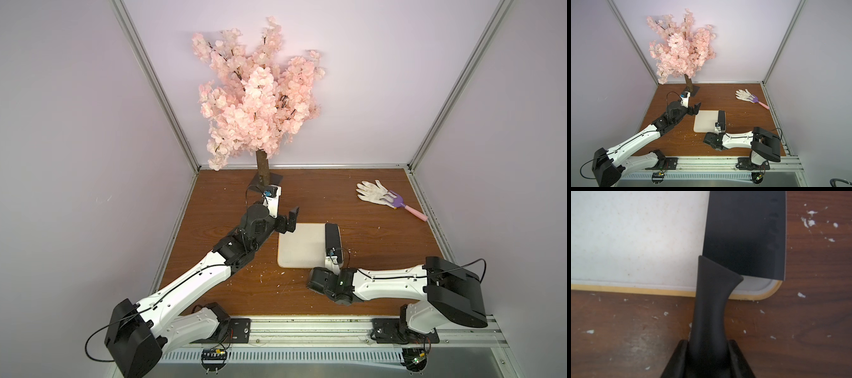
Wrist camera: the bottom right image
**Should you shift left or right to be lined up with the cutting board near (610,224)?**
Left

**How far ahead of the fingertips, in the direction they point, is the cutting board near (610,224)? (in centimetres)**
Approx. 5.8cm

